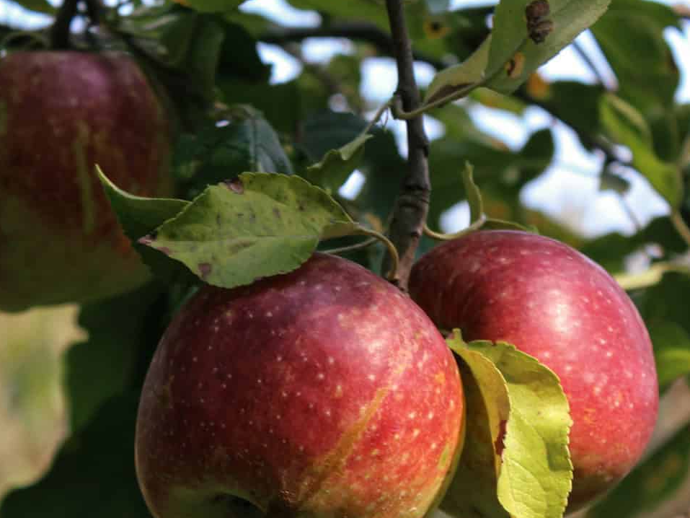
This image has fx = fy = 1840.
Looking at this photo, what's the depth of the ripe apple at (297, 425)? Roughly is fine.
About 41 centimetres
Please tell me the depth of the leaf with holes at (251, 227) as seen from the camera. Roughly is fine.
About 41 centimetres
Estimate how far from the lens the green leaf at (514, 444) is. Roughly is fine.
About 41 centimetres
